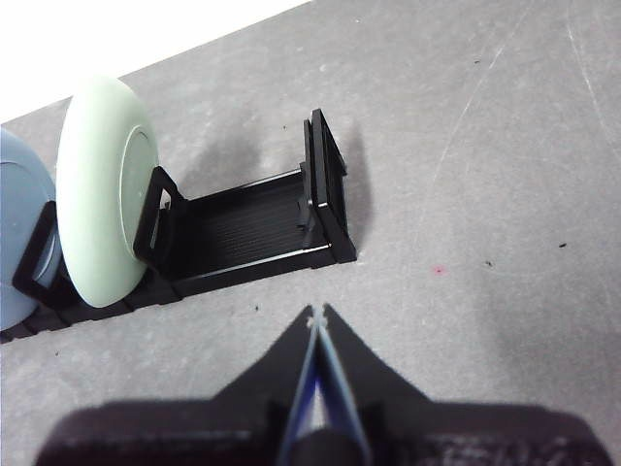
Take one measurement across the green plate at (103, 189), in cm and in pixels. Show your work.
Actual size: about 18.1 cm
Edges: (91, 305), (116, 79)
Size in pixels = sqrt((116 - 91)^2 + (305 - 79)^2) = 227 px
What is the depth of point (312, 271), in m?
0.390
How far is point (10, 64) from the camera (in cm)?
75.3
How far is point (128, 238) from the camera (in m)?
0.358
